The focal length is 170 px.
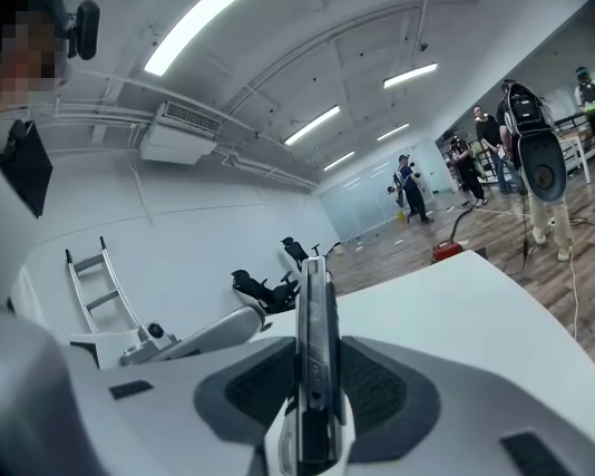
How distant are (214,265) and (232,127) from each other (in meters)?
2.711

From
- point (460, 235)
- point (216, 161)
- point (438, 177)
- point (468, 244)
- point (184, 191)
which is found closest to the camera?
point (468, 244)

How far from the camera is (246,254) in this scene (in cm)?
285.8

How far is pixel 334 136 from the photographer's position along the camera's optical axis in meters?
5.441

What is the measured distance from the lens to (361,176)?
561.7 cm

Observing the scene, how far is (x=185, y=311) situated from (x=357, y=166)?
20.623 ft

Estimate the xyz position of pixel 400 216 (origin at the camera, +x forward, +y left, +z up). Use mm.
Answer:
(4821, -3308, 740)

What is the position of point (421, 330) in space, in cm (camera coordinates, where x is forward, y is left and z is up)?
(23.0, -22.6, -16.8)

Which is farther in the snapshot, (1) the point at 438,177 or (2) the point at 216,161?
(1) the point at 438,177

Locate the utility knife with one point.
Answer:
(313, 340)

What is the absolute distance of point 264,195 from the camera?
4.184 metres

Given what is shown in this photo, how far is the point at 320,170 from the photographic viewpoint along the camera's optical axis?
6194 mm

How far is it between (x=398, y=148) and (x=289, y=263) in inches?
215.90

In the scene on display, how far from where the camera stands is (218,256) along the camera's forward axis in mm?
2396

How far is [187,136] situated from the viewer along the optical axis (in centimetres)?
188.9

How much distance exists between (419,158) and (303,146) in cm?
408.9

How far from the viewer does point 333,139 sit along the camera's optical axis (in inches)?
226.39

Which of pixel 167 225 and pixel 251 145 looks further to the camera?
pixel 251 145
